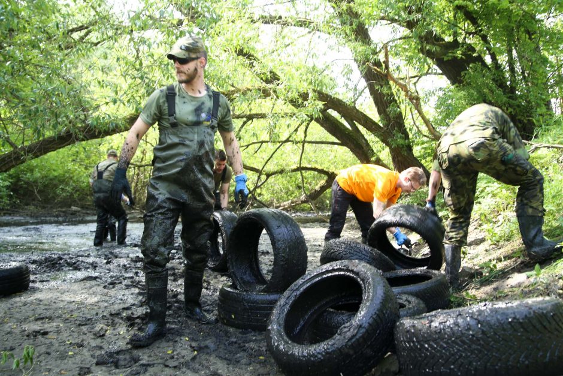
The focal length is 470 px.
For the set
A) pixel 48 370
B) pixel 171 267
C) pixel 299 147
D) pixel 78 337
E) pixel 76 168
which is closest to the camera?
pixel 48 370

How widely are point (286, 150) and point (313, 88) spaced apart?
16.3 feet

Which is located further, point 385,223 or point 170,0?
point 170,0

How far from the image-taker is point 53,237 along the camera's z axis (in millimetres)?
12227

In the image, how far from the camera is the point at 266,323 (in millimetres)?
4352

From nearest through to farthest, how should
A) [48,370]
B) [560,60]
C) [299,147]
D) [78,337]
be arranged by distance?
[48,370] → [78,337] → [560,60] → [299,147]

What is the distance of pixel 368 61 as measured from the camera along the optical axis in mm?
10430

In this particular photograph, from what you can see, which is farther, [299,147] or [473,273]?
[299,147]

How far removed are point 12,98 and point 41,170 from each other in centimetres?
1467

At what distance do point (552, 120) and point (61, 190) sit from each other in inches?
783

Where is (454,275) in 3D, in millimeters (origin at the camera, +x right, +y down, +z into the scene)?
(1922, 973, 5258)

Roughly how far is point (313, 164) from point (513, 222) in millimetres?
9520

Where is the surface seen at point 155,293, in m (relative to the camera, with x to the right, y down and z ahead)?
(-1.10, 0.92, 4.12)

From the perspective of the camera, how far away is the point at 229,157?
479cm

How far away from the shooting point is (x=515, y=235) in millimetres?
5922

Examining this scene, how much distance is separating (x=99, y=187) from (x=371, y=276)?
8.30m

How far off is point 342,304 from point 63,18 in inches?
299

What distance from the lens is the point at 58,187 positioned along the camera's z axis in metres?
21.7

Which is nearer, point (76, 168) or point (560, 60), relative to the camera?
point (560, 60)

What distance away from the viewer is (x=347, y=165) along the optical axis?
15.8m

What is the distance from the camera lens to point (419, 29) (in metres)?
8.87

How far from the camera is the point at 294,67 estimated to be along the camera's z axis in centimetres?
967

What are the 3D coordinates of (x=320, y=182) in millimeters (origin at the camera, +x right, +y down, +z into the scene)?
(1381, -193, 16891)
